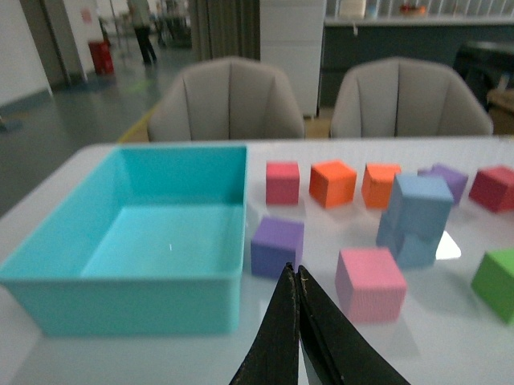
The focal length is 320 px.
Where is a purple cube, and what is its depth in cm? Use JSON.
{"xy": [277, 241], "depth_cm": 40.1}
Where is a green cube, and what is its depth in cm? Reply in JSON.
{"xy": [493, 281], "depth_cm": 37.2}
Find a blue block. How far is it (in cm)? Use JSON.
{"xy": [422, 200], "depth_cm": 38.5}
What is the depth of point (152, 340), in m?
0.355
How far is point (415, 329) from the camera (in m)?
0.363
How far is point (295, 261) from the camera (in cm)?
39.8
